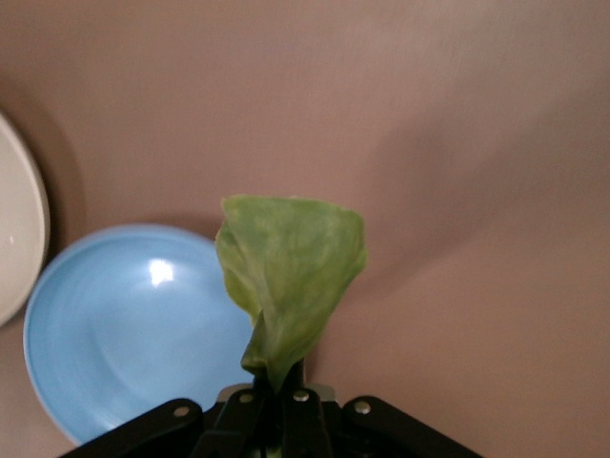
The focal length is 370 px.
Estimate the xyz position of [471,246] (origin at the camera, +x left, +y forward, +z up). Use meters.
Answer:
(-0.113, 0.252, -0.011)

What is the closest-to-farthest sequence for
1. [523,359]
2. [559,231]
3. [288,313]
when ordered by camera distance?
1. [288,313]
2. [559,231]
3. [523,359]

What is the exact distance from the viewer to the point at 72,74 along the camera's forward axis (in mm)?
246

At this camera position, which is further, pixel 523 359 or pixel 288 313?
pixel 523 359

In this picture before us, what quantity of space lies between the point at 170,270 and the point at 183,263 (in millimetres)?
15

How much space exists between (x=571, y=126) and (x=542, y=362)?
0.544 feet

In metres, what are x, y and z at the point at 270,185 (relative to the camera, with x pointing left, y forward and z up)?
(0.025, 0.253, 0.031)

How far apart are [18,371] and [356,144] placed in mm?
326

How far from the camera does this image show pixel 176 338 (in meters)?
0.28

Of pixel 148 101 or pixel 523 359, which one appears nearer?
pixel 148 101

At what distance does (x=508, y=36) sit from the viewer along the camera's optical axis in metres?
0.22

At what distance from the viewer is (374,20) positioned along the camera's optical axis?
8.90 inches

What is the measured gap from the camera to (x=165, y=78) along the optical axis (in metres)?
0.24

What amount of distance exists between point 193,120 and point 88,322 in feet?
0.56

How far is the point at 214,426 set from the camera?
3.88 inches

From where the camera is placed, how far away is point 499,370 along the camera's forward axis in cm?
27.1

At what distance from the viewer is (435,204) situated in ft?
0.81
